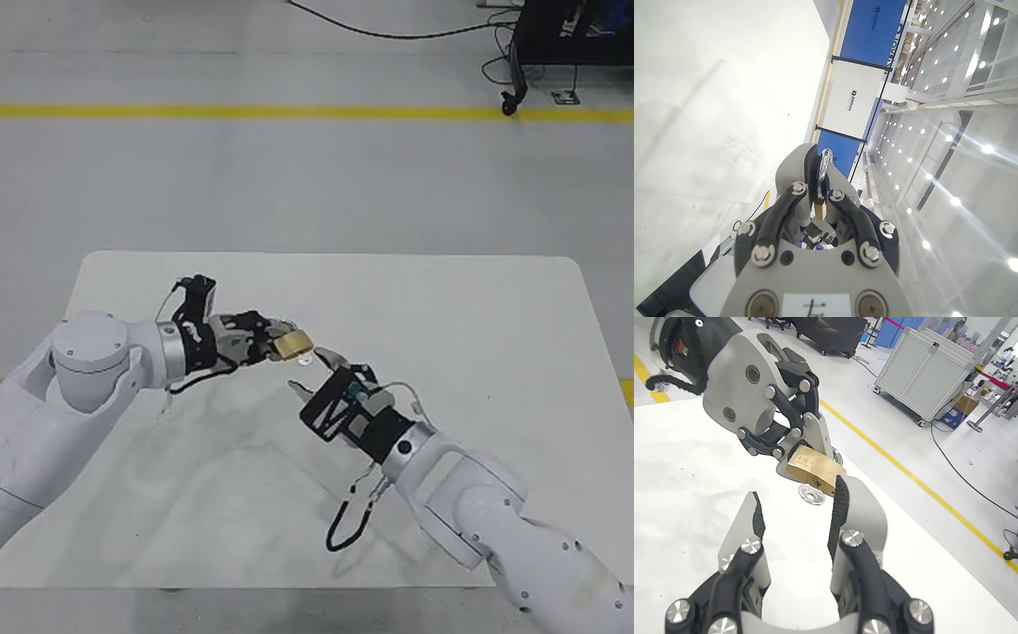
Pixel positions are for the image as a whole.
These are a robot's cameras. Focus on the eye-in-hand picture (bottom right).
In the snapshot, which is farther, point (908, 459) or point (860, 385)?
point (860, 385)

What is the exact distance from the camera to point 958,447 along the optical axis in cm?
301.8

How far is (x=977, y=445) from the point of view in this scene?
3428 millimetres

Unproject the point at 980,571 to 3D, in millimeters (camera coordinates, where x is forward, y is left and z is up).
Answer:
(1508, -1104, -680)

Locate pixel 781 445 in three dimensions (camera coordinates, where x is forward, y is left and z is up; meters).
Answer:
(0.168, 0.035, 0.024)

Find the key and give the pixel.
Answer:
(812, 494)

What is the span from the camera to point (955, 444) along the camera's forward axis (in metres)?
3.050

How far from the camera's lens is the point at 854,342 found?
4116 millimetres

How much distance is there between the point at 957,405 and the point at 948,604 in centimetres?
375.1

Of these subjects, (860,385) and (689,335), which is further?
(860,385)

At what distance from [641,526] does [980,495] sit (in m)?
2.783

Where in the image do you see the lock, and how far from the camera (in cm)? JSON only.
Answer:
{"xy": [814, 467], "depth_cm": 15.6}

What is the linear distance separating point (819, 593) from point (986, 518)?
2314 millimetres

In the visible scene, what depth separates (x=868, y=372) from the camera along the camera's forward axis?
13.202 feet

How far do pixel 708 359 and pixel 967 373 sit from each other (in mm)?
3145

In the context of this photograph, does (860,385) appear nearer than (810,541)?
No

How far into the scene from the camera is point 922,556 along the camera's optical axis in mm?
421

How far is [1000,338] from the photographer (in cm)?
249.5

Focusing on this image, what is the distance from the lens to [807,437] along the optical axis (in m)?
0.168
